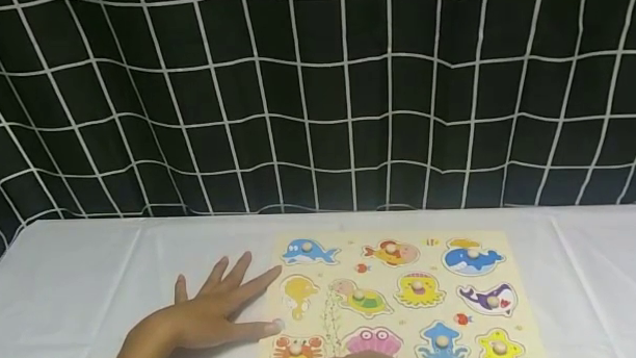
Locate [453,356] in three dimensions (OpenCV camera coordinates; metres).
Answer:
(0.137, 0.199, 0.560)

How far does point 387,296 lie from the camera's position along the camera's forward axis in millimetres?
625

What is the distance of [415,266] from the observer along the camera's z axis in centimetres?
65.9

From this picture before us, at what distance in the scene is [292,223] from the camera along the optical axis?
29.35 inches

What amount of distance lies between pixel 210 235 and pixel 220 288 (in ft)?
0.352

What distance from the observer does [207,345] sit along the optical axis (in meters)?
0.573

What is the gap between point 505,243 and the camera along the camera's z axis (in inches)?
26.84

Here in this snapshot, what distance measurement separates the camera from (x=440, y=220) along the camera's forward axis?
72.7 cm

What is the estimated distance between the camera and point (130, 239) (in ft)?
2.413

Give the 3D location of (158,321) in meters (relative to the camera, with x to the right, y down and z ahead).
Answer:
(-0.157, 0.154, 0.532)

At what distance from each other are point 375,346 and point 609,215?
37.4 centimetres

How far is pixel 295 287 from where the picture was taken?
649 mm

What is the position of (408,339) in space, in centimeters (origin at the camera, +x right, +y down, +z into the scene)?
(9.6, 18.8, 58.1)

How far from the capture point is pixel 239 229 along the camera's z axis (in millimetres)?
735
